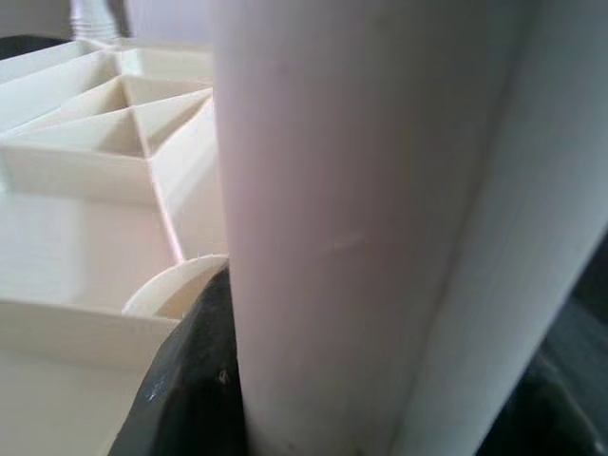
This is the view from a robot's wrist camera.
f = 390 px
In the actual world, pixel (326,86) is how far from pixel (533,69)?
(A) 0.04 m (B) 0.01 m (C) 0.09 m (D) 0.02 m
(D)

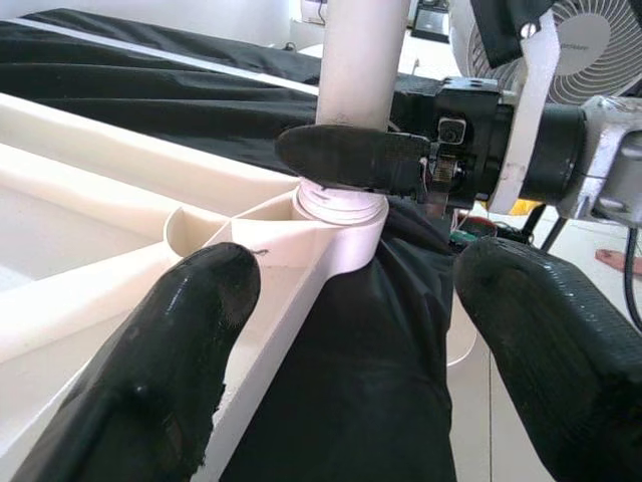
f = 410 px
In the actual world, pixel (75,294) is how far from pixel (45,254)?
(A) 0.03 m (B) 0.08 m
(A)

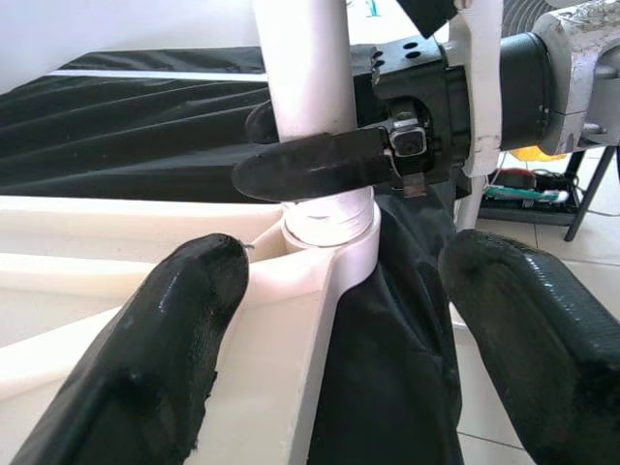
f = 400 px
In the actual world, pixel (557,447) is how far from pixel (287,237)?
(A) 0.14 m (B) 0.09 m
(A)

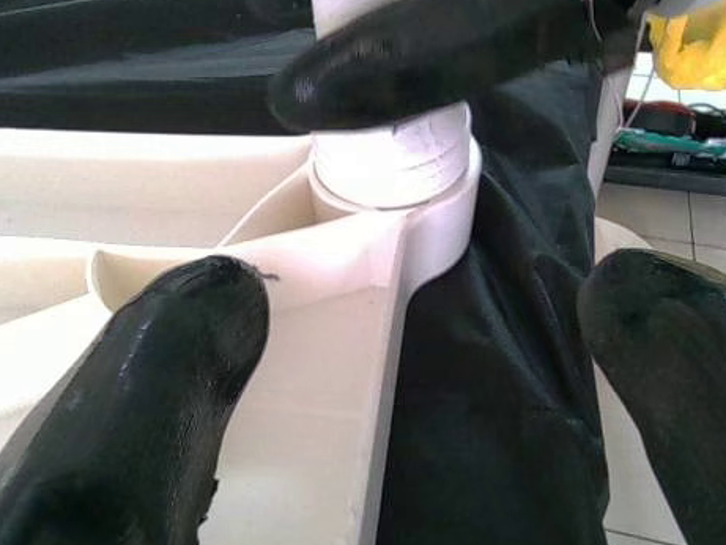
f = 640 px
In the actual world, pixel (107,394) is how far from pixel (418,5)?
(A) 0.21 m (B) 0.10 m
(B)

